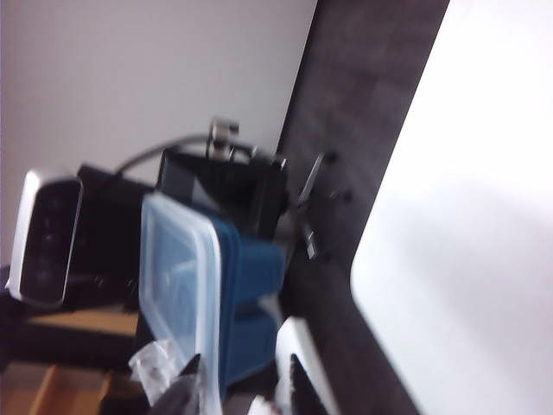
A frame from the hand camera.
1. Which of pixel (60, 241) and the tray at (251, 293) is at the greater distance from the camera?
pixel (60, 241)
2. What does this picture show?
It is a blurry, tilted view of a white surface beside a dark floor, with blue containers and black equipment on the left.
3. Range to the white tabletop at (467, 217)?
roughly 36 cm
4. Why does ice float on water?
Ice floats because it is less dense than liquid water.
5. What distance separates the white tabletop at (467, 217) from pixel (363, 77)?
roughly 181 cm
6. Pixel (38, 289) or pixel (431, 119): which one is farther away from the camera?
pixel (431, 119)
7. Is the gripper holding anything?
No object can be clearly seen held in the gripper.
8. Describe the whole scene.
A smooth white surface fills the right side of the tilted view, with a dark floor and a pale wall beyond it. On the left are blue containers, one with a clear, pale-rimmed top, next to black equipment and a rounded device with a light frame and dark face. Some orange-brown, wood-like pieces are visible in the lower left corner.
